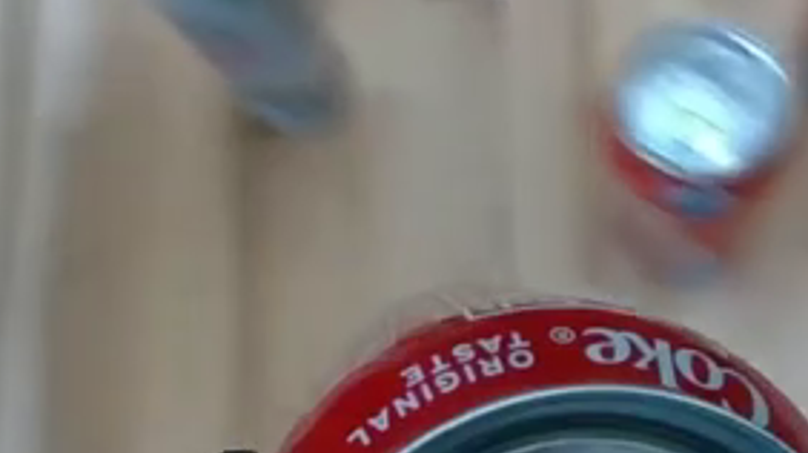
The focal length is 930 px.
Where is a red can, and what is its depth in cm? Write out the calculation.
Position in the image: (703, 96)
Edge pixels: (607, 107), (769, 187)
Size in the image = √((769 − 607)² + (187 − 107)²) = 181 px
Actual size ≈ 5.9 cm
Depth = focal length × actual size / size in the image = 930 × 5.9 / 181 = 30.3 cm
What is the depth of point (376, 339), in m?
0.428
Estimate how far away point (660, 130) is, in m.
0.298
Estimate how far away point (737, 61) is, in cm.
29.9
